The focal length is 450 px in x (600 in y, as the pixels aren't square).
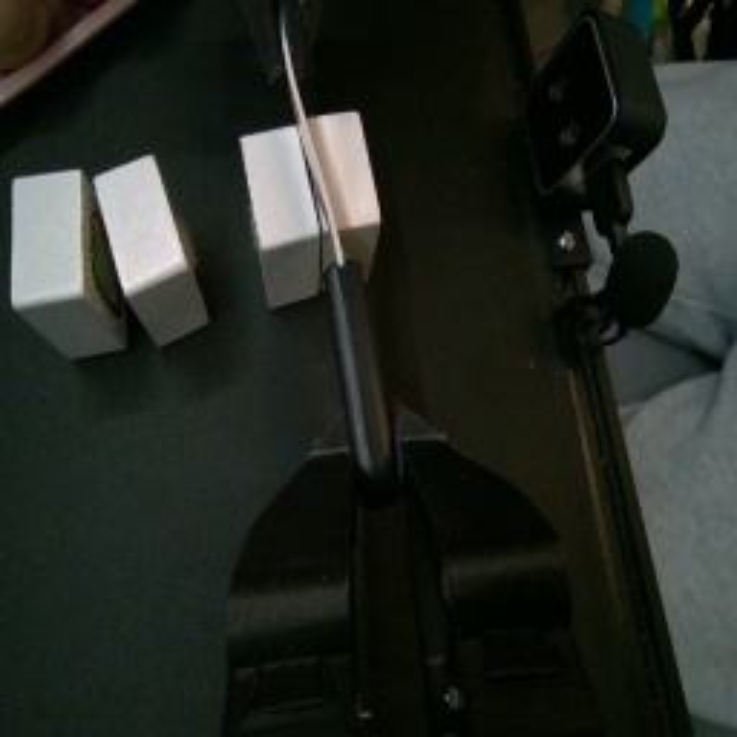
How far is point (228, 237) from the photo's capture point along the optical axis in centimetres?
20.7

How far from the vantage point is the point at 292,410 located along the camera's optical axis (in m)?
0.193

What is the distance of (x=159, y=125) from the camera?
0.216 m

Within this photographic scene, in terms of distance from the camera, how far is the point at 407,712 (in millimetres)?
174

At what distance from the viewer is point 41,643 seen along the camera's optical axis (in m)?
0.164

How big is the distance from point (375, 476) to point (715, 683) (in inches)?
11.45

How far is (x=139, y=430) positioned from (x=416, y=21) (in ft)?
0.695

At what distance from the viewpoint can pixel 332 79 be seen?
0.232 meters

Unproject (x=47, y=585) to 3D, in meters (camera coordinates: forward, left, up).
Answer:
(0.168, 0.122, -0.061)

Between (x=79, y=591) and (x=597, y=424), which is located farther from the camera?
(x=597, y=424)

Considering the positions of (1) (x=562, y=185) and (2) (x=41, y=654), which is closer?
(2) (x=41, y=654)

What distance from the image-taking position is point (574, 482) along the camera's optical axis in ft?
0.661

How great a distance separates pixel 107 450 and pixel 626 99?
23.5cm

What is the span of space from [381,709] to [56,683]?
0.392ft

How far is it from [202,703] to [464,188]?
205 mm

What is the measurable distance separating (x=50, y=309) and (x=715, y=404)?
16.11 inches

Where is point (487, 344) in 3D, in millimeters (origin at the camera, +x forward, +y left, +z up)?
(211, -55, 10)

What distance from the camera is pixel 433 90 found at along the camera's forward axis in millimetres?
238

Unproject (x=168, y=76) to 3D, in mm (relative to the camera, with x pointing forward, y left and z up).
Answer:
(222, 100, 110)

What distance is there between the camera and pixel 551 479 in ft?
0.657
